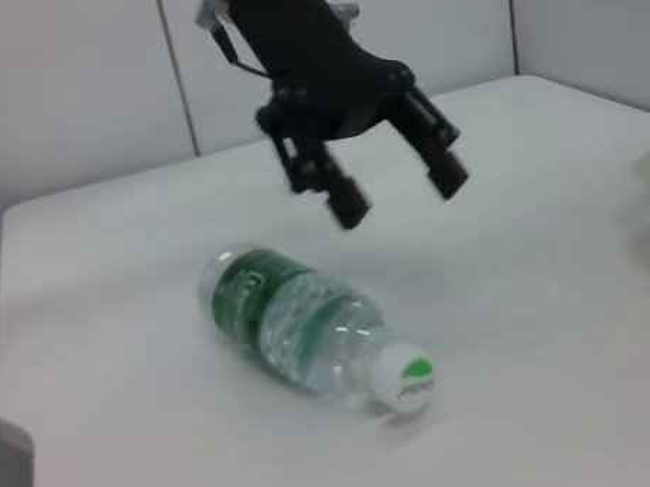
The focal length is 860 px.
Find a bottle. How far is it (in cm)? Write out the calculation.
Pixel: (311, 328)
Opposite edges: (287, 383), (350, 287)
Apparent span = sqrt((350 - 287)^2 + (383 - 287)^2) = 115 px
True span ≈ 6.3 cm
Depth = focal length * true span / apparent span = 860 * 6.3 / 115 = 47.1 cm
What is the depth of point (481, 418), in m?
0.443
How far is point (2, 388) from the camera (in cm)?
54.4
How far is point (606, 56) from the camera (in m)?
0.904
